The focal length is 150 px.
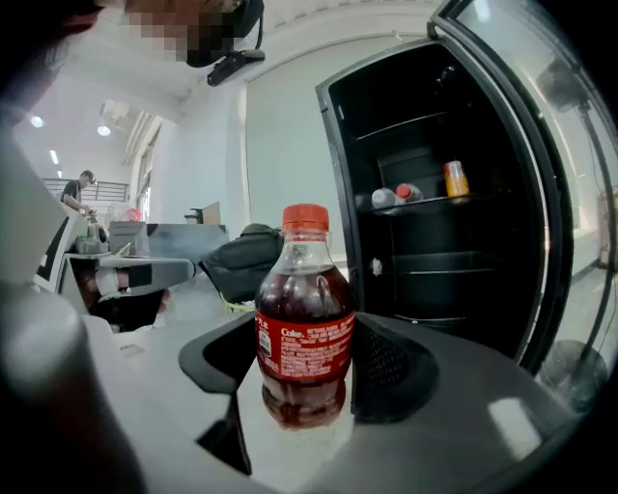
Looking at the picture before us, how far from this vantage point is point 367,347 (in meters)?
0.07

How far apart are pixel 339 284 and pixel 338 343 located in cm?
3.0

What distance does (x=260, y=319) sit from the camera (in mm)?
68

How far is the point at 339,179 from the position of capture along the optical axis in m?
0.29

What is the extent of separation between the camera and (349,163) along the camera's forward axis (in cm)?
28.2

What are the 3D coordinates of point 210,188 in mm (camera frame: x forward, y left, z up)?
(1099, 848, 476)

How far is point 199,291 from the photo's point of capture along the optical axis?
615mm

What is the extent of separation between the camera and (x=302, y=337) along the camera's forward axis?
0.06 meters

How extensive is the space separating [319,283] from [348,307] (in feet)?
0.07

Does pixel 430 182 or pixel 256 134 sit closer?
pixel 430 182

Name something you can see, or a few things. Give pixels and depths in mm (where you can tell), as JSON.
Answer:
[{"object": "orange can", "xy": [457, 179]}, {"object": "fridge", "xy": [435, 193]}, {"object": "soda bottle", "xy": [304, 318], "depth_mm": 60}]

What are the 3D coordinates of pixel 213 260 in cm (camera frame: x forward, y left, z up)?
(51.4, 36.4, -6.8)

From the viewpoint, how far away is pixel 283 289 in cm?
6.7

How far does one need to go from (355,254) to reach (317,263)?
0.732ft

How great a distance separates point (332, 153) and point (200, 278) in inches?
30.72

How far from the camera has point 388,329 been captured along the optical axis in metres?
0.06

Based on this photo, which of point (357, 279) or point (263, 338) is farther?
point (357, 279)

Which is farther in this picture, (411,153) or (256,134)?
(256,134)
